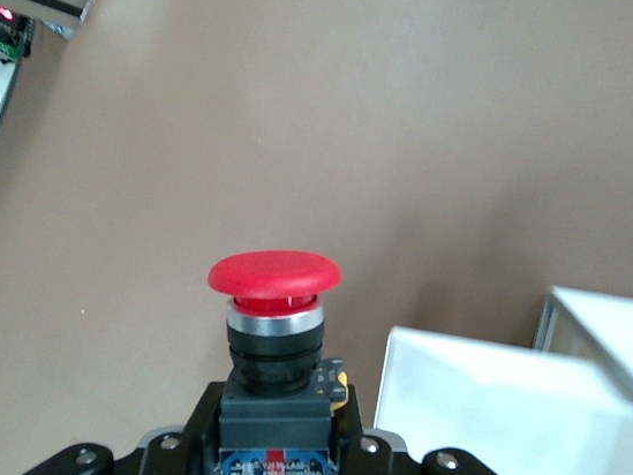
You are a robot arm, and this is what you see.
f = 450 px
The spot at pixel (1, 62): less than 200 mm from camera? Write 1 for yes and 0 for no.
0
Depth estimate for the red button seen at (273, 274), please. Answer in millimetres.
The camera is 128 mm from the red button seen at (273, 274).
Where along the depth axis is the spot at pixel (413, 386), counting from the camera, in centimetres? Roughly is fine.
33 cm.
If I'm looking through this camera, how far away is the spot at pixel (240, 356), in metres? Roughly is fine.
Close to 0.13 m.
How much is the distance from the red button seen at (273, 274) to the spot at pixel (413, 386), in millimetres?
Roughly 244 mm in a straight line.
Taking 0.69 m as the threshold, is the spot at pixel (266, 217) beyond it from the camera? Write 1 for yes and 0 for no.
0
